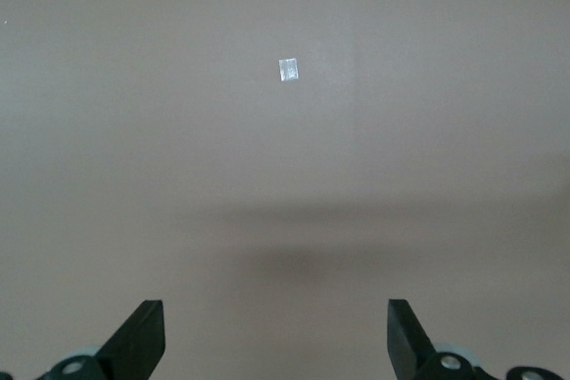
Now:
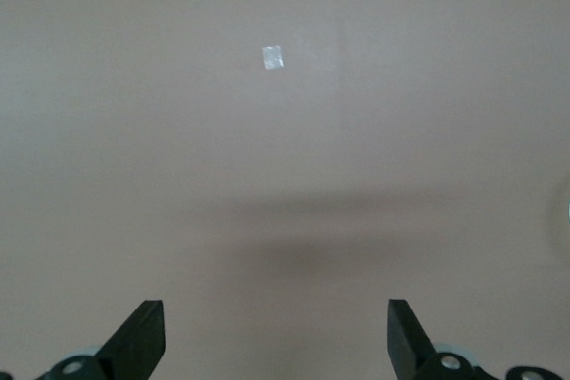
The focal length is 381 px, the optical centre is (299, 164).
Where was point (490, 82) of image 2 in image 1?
[502, 101]
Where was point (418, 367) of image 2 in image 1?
on the gripper
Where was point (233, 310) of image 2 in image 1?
[239, 320]
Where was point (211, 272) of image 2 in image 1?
[218, 281]
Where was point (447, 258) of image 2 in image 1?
[455, 274]
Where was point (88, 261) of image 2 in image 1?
[95, 266]
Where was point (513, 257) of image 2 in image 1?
[521, 275]
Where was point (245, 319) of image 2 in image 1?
[250, 330]
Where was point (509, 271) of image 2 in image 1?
[517, 290]
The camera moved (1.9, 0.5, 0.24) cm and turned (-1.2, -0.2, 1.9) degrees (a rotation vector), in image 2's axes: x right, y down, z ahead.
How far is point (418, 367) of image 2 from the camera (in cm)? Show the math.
Same point in image 1: it moves with the camera, so can't triangulate
Estimated depth ≈ 11.2 cm
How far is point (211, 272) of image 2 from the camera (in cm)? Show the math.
Same point in image 1: (218, 281)
Lens distortion: small
Without the rotation = (218, 281) rotated by (1.2, 0.2, -1.9) degrees = (224, 275)
Disparity in x = 224 - 211 = 13 px
Pixels from centre = 224 - 299 = -75 px
Depth = (focal length * move right - pixels from centre * move ahead) / disparity = (381 * 1.9 - (-75) * 0.24) / 13 = (723.9 - (-18)) / 13 = 741.9 / 13 = 57.1 cm
